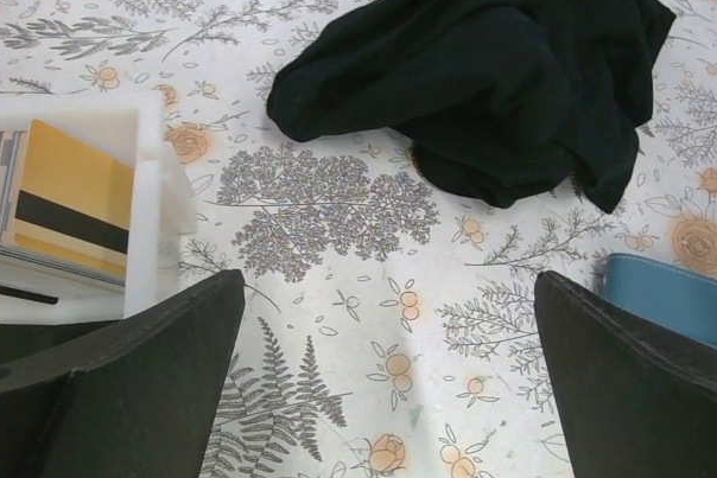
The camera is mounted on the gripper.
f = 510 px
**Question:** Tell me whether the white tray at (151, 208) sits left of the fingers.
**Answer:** Yes.

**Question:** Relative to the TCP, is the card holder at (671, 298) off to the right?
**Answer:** Yes.

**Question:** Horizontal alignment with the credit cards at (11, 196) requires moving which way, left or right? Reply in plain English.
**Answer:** To bring the tool in line with the credit cards at (11, 196), nudge it left.

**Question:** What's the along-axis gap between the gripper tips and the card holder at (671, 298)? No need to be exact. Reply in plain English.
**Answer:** In the gripper's forward direction, the gap from the tips to the card holder at (671, 298) measures 7 cm.

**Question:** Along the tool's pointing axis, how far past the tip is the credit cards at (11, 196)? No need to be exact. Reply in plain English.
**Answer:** The fingertips would draw level with the credit cards at (11, 196) after a forward move of 5 cm.

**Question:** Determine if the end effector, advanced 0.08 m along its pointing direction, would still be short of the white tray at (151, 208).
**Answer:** No.

